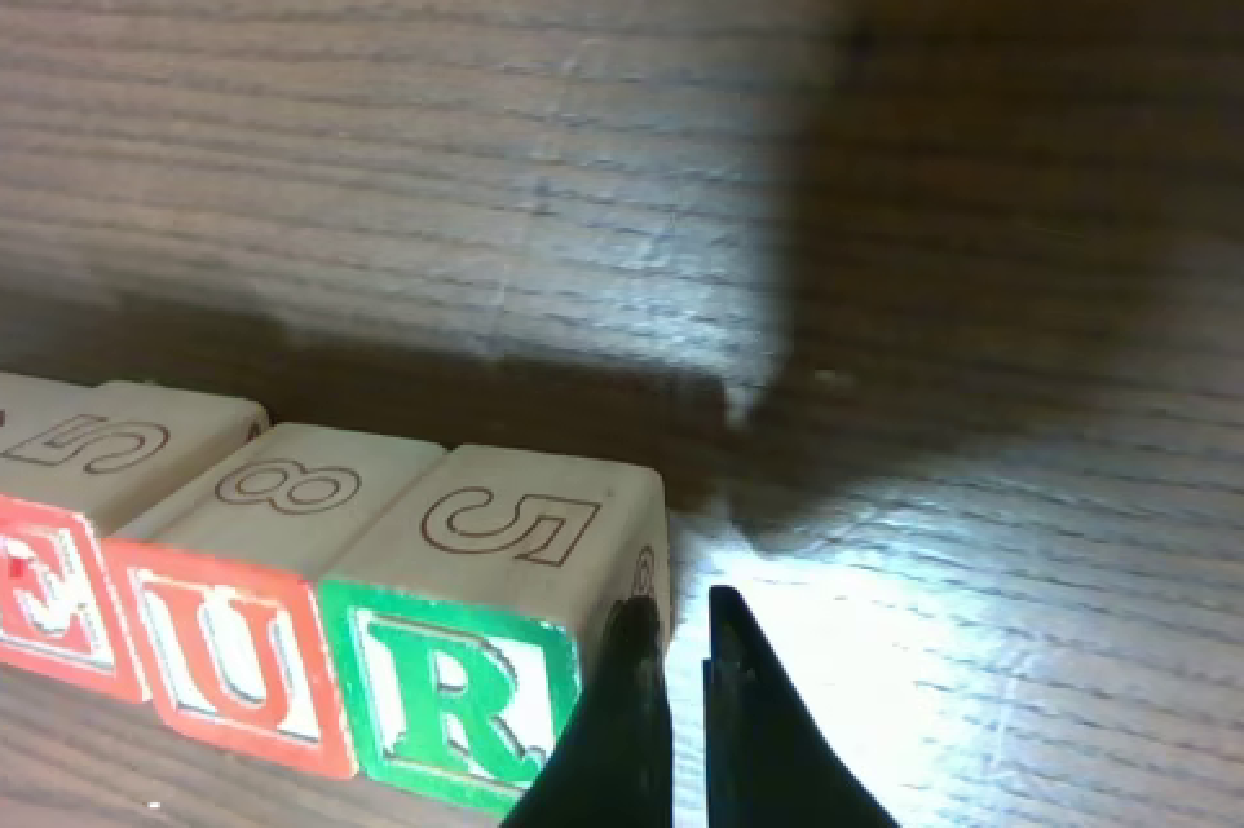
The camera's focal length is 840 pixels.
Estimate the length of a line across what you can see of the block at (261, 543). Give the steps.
Physical size: about 4.0 cm
Opposite edges: (206, 740), (294, 426)
Size in the image = sqrt((294 - 206)^2 + (740 - 426)^2) = 326 px
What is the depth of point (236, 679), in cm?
9.6
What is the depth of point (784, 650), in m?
0.11
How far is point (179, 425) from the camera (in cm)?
11.4
